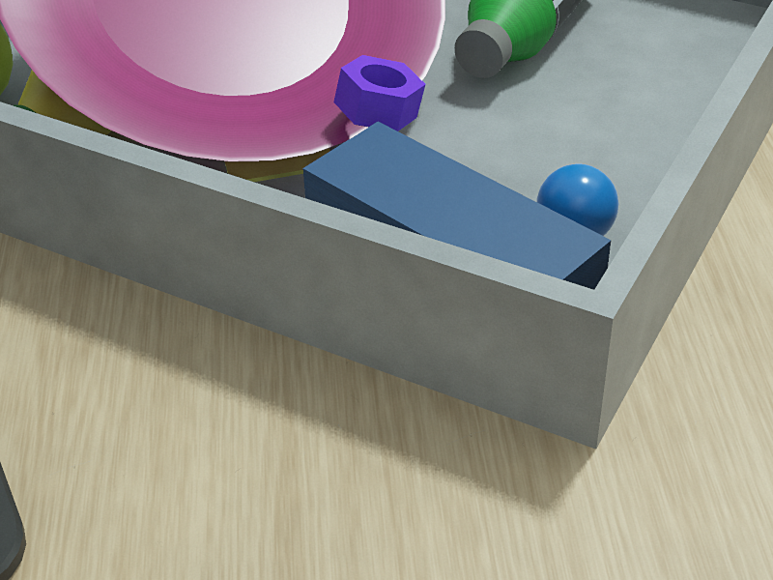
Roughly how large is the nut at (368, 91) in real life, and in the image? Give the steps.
Actual size ≈ 4.3 cm
Endpoints: (338, 85), (420, 102)
Size in pixels = sqrt((420 - 338)^2 + (102 - 85)^2) = 84 px
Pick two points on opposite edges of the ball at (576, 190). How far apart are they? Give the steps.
Actual size ≈ 3.8 cm
Endpoints: (548, 176), (618, 211)
Size in pixels = sqrt((618 - 548)^2 + (211 - 176)^2) = 78 px
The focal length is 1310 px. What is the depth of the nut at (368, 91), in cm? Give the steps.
Distance = focal length * actual size / size in pixels = 1310 * 4.3 / 84 = 67.1 cm
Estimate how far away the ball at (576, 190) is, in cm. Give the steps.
Distance = focal length * actual size / size in pixels = 1310 * 3.8 / 78 = 63.8 cm
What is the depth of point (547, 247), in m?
0.576
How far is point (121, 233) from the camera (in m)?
0.619
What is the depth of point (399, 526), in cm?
52.2
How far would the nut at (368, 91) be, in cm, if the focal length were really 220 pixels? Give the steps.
Distance = focal length * actual size / size in pixels = 220 * 4.3 / 84 = 11.3 cm
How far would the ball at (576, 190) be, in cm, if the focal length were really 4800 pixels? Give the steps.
Distance = focal length * actual size / size in pixels = 4800 * 3.8 / 78 = 233.8 cm
